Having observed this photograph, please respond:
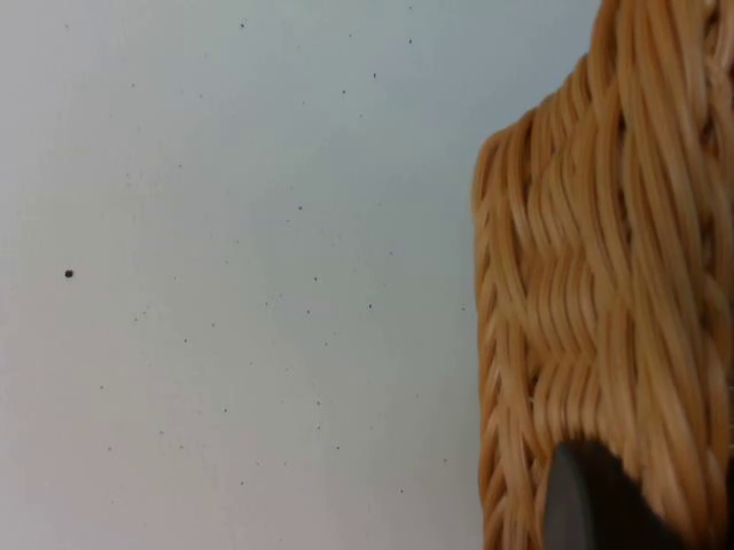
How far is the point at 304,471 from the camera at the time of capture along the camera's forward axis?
0.803ft

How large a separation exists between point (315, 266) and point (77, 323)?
7.8cm

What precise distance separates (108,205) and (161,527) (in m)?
0.104

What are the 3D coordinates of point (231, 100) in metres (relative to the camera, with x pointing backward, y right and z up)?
(-0.256, -0.051, 0.068)

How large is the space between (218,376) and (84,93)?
0.105 metres

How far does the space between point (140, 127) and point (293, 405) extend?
4.30 inches

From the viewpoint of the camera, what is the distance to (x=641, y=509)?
0.094 meters

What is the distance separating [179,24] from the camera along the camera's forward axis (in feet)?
0.846

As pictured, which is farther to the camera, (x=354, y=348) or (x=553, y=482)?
(x=354, y=348)

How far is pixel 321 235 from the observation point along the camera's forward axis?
0.805 feet

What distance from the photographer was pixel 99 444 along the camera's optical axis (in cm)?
21.6

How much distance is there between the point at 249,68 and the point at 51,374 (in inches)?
4.82

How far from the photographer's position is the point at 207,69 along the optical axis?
10.16 inches

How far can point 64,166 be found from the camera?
0.229m

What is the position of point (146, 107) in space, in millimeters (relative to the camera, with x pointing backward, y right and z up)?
(-246, -78, 63)

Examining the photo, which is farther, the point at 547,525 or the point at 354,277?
the point at 354,277

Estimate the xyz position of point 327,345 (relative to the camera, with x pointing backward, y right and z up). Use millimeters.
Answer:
(-242, -15, -20)

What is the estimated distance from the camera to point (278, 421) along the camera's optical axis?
24.3 centimetres

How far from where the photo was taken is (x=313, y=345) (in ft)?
0.791

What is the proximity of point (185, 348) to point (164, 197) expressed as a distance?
0.052 m
